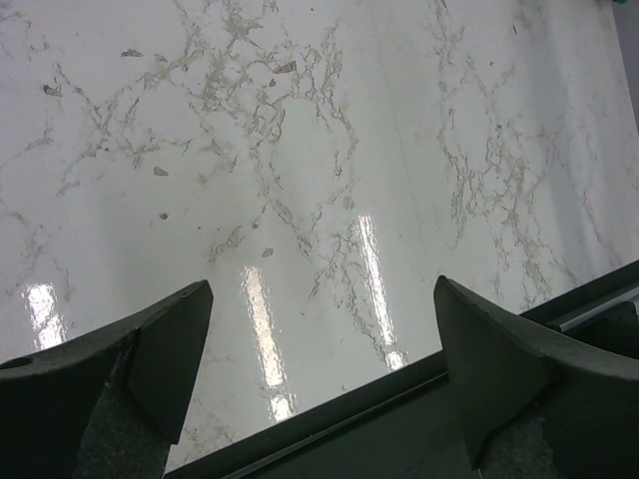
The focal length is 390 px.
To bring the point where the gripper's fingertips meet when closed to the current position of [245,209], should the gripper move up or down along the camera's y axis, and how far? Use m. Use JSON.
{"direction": "up", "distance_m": 0.045}

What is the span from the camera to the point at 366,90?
1.283ft

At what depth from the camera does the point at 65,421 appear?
6.7 cm

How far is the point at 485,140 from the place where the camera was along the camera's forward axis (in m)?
0.468

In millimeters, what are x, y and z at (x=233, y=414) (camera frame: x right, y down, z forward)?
(-72, 136, 304)

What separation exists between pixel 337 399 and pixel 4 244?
0.277m

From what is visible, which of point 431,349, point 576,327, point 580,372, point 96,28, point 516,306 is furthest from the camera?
point 576,327

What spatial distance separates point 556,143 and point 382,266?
34.6 cm

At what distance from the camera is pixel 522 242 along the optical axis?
1.586ft

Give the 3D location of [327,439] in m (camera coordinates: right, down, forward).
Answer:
(0.003, 0.173, 0.339)

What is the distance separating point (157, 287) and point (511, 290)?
392 mm

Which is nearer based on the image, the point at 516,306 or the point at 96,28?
the point at 96,28

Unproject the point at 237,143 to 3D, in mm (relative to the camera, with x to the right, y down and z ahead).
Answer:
(-73, -81, 324)

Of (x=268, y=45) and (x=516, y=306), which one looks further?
(x=516, y=306)

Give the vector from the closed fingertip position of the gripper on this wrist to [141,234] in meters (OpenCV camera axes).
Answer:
(-0.132, -0.024, 0.135)

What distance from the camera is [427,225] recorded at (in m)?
0.413

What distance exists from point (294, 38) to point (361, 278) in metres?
0.231

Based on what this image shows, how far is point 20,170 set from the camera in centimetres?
25.4

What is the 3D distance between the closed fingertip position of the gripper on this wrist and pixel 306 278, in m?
0.194

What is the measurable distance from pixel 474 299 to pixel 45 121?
29.3 cm

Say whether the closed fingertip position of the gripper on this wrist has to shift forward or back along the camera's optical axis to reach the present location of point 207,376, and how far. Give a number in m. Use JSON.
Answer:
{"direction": "forward", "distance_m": 0.148}

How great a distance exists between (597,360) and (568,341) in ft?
0.043

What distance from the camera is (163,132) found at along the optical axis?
298mm

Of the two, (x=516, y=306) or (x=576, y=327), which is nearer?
(x=516, y=306)

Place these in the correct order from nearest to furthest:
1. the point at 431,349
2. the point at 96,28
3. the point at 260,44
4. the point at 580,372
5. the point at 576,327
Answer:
the point at 580,372
the point at 96,28
the point at 260,44
the point at 431,349
the point at 576,327

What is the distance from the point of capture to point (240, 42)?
333mm

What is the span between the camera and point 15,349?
0.245m
